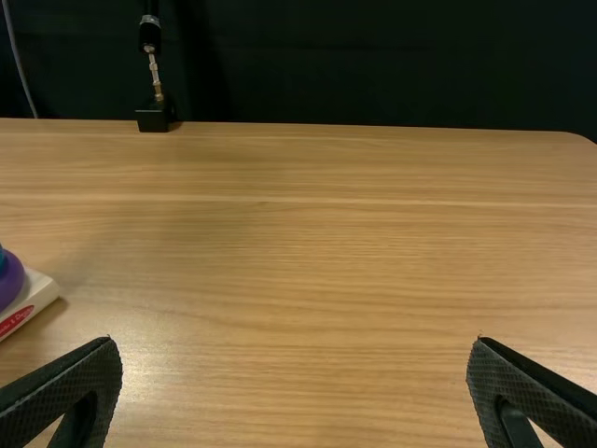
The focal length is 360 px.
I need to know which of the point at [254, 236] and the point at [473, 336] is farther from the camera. The point at [254, 236].
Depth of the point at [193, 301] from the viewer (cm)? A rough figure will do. 29 cm.
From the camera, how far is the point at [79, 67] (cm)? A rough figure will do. 70 cm.
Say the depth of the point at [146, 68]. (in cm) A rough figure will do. 69 cm.
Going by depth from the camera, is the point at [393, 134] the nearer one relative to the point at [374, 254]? No.
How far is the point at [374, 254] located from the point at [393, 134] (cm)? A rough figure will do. 30 cm.
